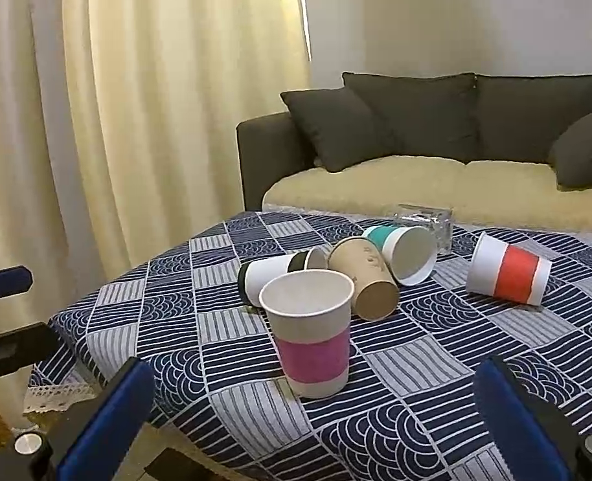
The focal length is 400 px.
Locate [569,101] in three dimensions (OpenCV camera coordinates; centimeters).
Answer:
(91.7, -48.3, 105.6)

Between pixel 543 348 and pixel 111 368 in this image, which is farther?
pixel 111 368

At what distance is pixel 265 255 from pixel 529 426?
1.824 feet

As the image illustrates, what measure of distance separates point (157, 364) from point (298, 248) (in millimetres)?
322

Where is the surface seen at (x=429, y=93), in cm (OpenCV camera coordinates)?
(49.2, -55.4, 136.1)

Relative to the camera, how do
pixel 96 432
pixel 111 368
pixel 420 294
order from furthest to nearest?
pixel 420 294 → pixel 111 368 → pixel 96 432

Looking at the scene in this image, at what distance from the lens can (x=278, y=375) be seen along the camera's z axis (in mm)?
347

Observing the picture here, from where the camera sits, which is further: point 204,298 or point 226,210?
point 226,210

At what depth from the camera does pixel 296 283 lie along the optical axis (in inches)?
13.01

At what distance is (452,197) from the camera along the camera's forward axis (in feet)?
3.150

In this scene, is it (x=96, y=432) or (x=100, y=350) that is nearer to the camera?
(x=96, y=432)

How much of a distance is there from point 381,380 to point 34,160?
2.927 ft

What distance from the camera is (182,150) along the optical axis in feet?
4.182

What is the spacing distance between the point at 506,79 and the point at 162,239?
1343mm

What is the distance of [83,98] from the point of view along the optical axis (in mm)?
900

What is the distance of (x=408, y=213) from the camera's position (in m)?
0.554

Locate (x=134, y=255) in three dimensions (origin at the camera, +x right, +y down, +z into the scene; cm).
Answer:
(-49.8, 4.3, 115.8)

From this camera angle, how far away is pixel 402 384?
31.1 cm

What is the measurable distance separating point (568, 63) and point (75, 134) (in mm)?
1685

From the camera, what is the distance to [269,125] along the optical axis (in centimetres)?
121.4

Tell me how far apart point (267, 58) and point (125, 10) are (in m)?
0.753

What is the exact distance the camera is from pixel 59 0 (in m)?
0.705

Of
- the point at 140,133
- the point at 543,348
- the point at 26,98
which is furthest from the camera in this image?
the point at 140,133
